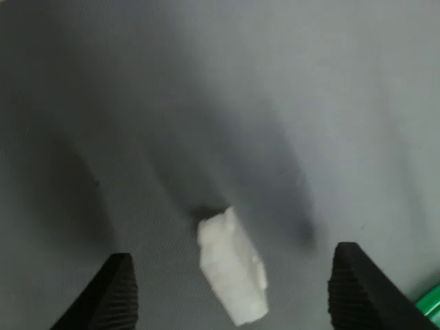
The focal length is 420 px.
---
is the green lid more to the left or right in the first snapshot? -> right
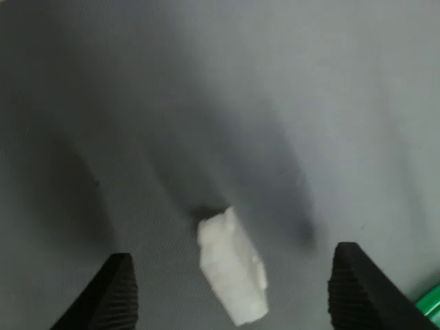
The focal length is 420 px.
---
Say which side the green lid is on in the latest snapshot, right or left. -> right
